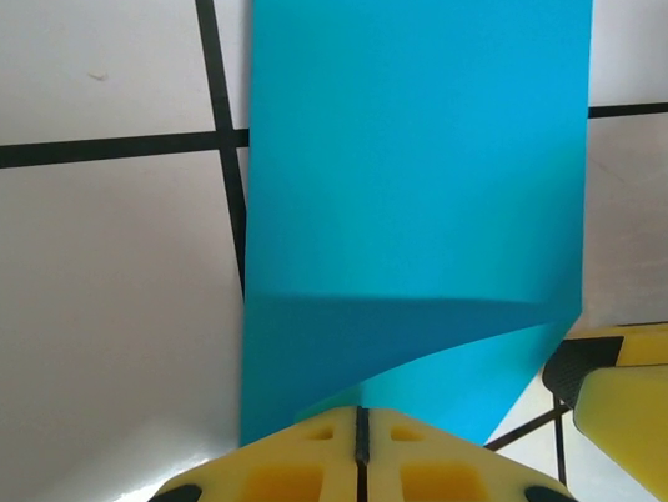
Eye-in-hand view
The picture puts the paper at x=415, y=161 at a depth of five inches.
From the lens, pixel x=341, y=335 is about five inches away.
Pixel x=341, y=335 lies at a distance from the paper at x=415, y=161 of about two inches.
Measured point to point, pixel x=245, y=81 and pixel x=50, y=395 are three inches apart.
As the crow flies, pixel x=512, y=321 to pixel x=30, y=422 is five inches.
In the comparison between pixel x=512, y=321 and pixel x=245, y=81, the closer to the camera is pixel x=245, y=81.
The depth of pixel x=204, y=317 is four inches.
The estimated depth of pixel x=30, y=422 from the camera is four inches.
